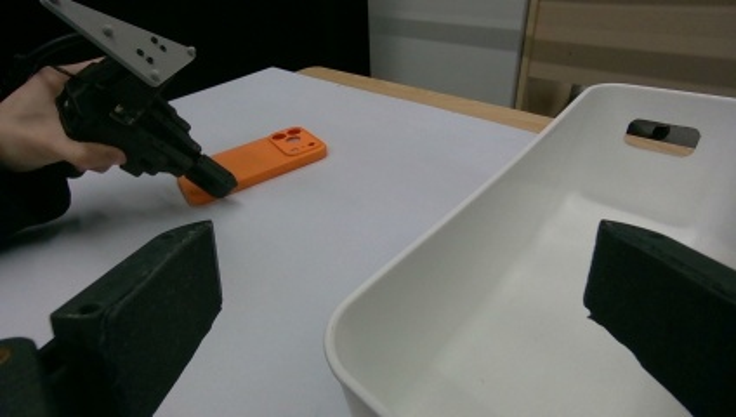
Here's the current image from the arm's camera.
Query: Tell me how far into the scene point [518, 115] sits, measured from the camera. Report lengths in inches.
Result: 19.6 in
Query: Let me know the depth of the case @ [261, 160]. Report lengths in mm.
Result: 386 mm
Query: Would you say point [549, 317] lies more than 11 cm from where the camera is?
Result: Yep
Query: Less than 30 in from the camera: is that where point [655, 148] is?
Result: Yep
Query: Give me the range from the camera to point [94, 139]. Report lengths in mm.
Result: 276 mm
